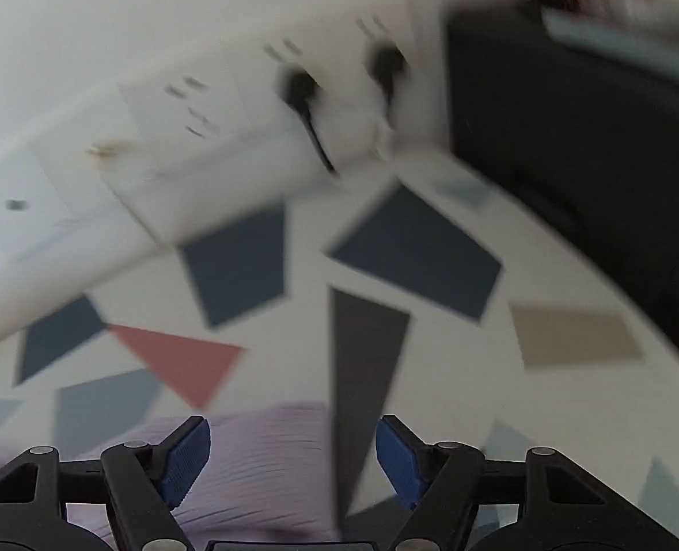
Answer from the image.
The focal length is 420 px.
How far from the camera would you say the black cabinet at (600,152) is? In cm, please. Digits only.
25.0

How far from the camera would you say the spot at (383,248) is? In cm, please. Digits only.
31.4

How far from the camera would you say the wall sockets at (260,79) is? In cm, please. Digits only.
32.3

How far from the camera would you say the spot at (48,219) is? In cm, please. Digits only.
30.3

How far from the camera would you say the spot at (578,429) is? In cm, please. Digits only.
19.3

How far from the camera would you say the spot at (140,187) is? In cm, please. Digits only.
32.9

